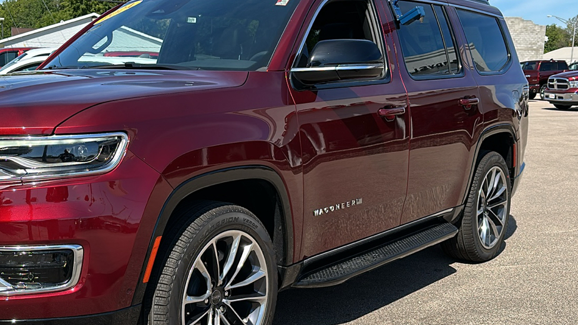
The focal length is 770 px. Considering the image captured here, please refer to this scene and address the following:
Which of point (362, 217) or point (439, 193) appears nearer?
point (362, 217)

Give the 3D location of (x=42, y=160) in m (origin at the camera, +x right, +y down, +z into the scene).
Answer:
(-0.93, -0.01, 2.86)

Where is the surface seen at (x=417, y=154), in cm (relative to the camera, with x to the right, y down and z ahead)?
(79, -5, 489)

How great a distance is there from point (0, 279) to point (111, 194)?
0.54 meters

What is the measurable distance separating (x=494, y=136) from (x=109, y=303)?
156 inches

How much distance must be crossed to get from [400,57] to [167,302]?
2.39 m

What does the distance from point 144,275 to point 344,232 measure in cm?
151

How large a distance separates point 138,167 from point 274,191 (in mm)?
946

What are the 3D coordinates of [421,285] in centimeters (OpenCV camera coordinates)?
(93, 87, 556)

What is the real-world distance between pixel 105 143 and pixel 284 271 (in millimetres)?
1384

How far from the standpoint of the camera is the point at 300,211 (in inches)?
154

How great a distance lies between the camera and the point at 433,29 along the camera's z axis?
541 cm

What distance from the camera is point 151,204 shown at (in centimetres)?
306

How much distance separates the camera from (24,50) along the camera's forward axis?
25.6 m

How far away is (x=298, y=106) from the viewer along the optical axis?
153 inches

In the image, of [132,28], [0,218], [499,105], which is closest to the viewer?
[0,218]

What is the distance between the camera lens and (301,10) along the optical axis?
4.26 metres

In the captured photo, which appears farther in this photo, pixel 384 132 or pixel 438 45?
pixel 438 45

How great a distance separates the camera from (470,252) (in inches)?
237

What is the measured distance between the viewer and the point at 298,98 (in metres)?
3.90

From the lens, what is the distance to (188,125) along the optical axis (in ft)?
10.7

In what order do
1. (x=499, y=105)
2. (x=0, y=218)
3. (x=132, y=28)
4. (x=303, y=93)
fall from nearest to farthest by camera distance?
(x=0, y=218)
(x=303, y=93)
(x=132, y=28)
(x=499, y=105)
